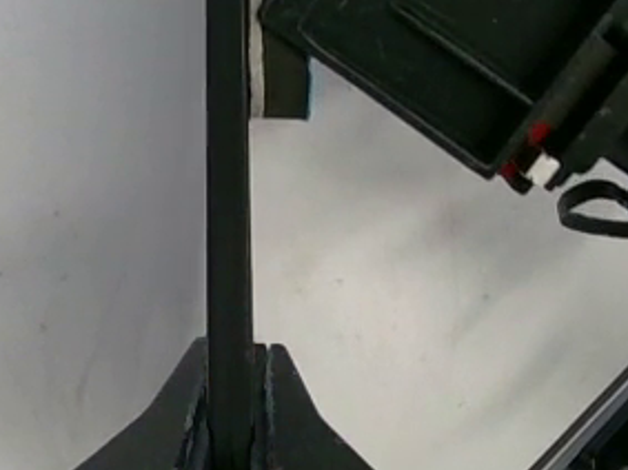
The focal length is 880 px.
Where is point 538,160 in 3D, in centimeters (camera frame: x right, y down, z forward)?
(6.3, -2.1, 25.0)

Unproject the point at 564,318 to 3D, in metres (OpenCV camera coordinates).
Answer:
(0.140, 0.047, 0.491)

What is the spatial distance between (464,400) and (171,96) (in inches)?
8.24

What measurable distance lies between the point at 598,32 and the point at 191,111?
17.6 centimetres

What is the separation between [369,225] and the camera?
1.346 ft

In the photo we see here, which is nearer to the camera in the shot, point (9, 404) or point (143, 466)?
point (143, 466)

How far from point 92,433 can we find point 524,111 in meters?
0.191

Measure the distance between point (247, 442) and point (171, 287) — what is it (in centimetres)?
25.0

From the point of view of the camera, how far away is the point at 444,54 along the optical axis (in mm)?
249

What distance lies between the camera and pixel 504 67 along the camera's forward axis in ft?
0.814

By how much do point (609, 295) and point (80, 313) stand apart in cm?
32.7

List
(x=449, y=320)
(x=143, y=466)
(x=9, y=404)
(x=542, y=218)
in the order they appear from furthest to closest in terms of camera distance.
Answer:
1. (x=542, y=218)
2. (x=449, y=320)
3. (x=9, y=404)
4. (x=143, y=466)

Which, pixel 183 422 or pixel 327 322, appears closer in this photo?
pixel 183 422

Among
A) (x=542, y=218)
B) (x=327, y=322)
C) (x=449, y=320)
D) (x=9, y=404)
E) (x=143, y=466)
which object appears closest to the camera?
(x=143, y=466)

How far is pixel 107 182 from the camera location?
1.092ft

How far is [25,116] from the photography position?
31.6 cm

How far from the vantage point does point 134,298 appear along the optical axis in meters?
0.334

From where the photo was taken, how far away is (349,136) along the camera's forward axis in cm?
40.9

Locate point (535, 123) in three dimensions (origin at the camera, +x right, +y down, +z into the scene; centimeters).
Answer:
(6.1, -3.1, 24.5)

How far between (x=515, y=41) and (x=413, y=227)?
189 mm

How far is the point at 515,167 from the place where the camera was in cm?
25.9

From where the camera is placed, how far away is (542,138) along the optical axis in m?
0.255
